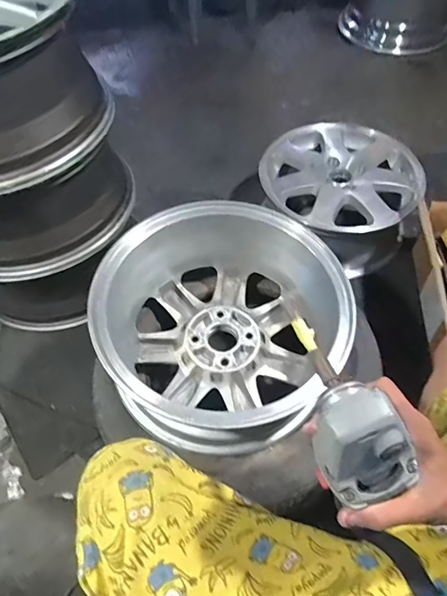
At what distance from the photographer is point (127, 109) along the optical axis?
1701mm

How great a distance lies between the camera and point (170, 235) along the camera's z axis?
89.8 cm

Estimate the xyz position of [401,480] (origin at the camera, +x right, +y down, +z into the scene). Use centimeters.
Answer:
(14.0, 14.3, 31.0)

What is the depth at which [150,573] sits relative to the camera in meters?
0.37

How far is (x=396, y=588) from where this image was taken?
388 mm

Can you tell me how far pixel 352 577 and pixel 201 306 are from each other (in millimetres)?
536

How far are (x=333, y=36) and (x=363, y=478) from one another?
2034 mm

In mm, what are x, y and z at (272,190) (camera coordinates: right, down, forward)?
(124, -262, 1048)

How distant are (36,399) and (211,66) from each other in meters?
1.62

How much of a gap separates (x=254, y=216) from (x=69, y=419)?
0.57 meters

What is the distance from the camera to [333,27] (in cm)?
189.9

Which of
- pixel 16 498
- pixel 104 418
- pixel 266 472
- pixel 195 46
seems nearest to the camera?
pixel 266 472

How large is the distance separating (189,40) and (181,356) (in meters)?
1.73

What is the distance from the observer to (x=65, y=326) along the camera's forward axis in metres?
1.03

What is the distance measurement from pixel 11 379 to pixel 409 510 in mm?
908

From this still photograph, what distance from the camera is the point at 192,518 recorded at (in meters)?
0.40

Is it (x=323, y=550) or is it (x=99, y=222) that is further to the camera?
(x=99, y=222)

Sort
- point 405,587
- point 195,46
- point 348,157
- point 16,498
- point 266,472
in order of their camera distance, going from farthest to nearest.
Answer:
point 195,46
point 348,157
point 16,498
point 266,472
point 405,587

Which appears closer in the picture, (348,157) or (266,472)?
(266,472)

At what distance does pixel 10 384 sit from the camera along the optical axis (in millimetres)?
956

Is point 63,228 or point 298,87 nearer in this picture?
point 63,228

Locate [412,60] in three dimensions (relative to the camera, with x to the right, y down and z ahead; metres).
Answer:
(0.671, -0.835, 1.511)

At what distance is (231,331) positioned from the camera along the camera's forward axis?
0.79 metres
